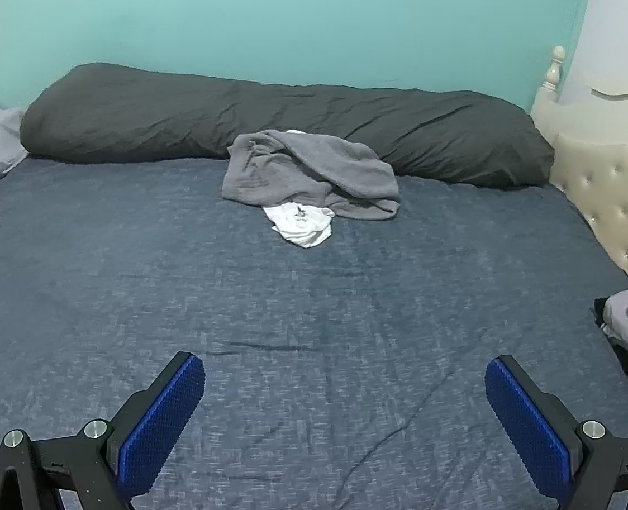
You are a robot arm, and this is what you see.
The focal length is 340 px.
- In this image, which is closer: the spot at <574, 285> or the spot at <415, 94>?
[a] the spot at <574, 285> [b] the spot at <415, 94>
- a
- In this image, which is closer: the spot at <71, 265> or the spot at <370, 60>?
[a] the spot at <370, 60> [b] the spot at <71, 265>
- b
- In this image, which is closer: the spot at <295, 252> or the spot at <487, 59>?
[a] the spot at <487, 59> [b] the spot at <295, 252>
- b
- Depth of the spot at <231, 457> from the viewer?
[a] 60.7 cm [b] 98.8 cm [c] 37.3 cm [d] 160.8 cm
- c
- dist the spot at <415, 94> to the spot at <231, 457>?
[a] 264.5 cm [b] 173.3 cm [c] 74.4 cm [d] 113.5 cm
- d
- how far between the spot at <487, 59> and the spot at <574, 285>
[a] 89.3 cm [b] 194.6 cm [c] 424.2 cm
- a
